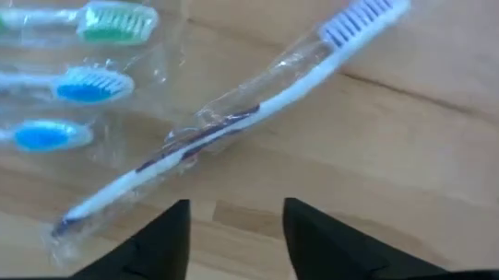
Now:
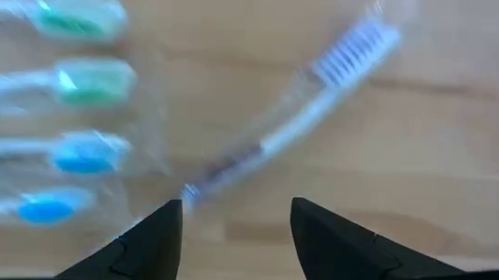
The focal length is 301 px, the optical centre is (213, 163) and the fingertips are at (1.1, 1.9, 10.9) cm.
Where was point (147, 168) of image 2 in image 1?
[147, 110]
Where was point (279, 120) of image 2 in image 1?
[281, 80]
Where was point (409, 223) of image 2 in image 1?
[393, 234]
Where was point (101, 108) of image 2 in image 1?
[119, 49]
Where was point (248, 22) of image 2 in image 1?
out of view
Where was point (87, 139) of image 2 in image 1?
[97, 72]
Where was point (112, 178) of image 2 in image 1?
[113, 115]
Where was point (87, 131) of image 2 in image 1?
[99, 67]
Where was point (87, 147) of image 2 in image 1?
[95, 77]
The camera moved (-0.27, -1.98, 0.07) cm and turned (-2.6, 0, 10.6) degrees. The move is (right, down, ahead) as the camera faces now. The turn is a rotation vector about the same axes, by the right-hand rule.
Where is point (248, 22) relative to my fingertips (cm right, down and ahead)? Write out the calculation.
Match in image 1: out of view, so can't triangulate
Depth ≈ 11.9 cm
Right of the camera = (x - centre x) × depth / focal length = (248 - 213) × 11.9 / 301 = 1.4 cm
Down from the camera = (y - centre y) × depth / focal length = (22 - 163) × 11.9 / 301 = -5.6 cm
Offset = (right, down, depth) - fingertips = (1.4, -5.6, 11.9) - (1.1, 1.9, 10.9) = (0.3, -7.5, 1.0) cm
Between the fingers? no
